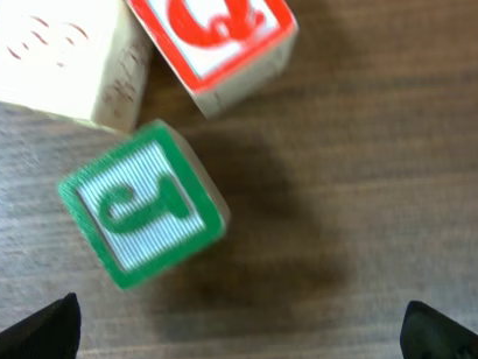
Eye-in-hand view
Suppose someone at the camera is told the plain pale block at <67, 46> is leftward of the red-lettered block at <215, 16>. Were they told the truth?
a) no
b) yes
b)
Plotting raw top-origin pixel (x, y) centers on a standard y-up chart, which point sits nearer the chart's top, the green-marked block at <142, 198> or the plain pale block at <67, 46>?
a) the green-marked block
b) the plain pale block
a)
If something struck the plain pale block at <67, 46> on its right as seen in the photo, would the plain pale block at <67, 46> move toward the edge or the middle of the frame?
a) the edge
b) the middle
a)
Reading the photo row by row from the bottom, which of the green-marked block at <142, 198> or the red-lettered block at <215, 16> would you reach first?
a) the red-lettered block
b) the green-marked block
b)
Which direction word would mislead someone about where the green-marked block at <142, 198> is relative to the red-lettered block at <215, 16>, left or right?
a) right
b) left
a)
